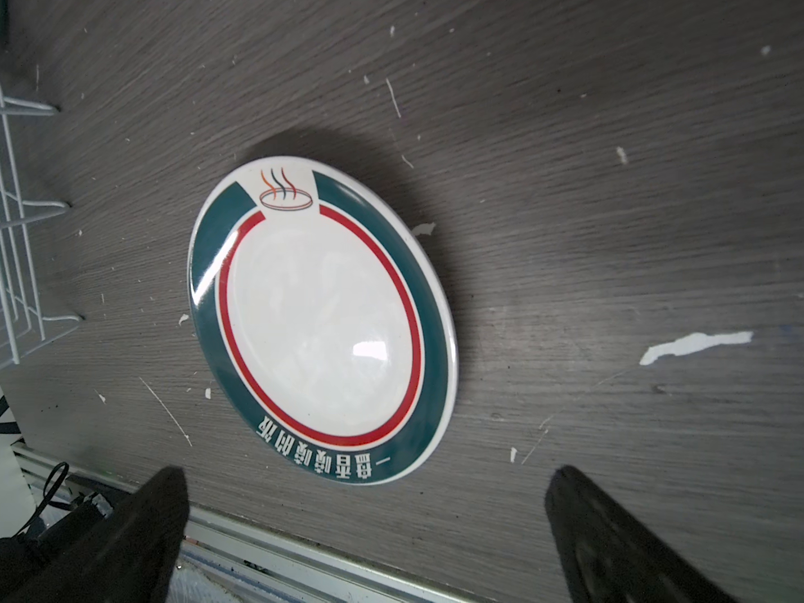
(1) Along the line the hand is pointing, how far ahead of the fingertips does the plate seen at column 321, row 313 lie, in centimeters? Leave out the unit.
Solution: 12.0
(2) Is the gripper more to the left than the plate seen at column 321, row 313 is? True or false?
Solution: false
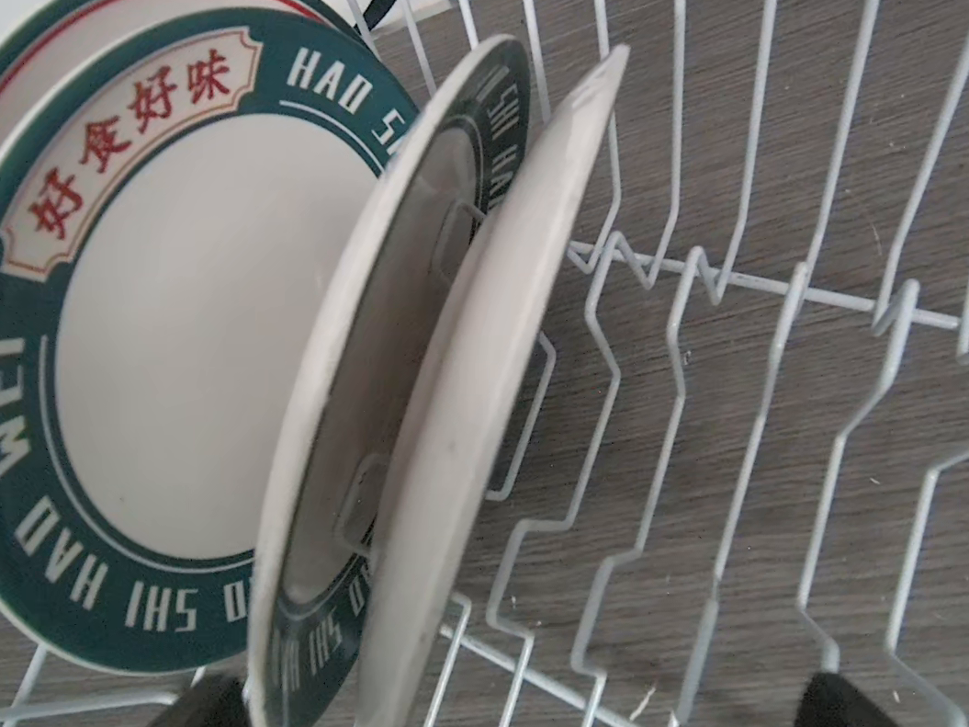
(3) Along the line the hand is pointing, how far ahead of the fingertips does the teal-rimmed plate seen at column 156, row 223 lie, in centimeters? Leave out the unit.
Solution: 9.4
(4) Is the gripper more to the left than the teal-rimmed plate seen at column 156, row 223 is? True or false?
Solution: false
